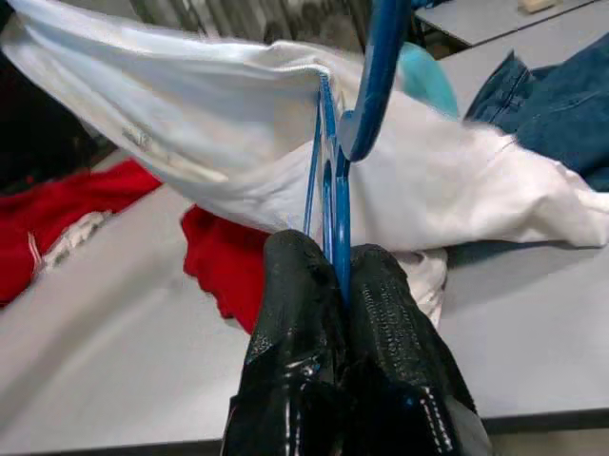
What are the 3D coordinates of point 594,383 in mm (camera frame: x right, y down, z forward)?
(141, 77, 187)

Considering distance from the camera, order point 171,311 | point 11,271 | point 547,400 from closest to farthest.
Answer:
point 547,400 → point 171,311 → point 11,271

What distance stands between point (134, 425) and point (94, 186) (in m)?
0.602

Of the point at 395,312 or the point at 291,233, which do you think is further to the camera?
the point at 291,233

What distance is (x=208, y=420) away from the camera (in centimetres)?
25.5

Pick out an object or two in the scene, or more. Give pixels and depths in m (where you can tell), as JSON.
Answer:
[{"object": "white cloth", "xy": [191, 133], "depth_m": 0.244}, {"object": "blue hanger", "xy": [333, 190]}]

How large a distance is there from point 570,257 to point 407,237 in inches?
4.08

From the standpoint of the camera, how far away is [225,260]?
1.215ft

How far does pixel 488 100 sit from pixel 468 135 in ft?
0.626

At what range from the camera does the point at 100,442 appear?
0.274 metres

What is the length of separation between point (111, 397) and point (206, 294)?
0.377ft

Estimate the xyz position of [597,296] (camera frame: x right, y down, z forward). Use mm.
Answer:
(168, 41, 221)

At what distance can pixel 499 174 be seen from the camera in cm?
24.2

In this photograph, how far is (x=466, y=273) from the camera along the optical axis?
0.875 ft

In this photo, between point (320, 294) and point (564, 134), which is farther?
point (564, 134)

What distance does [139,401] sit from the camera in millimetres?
293

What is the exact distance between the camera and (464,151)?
0.812 ft

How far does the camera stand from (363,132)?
0.214 feet
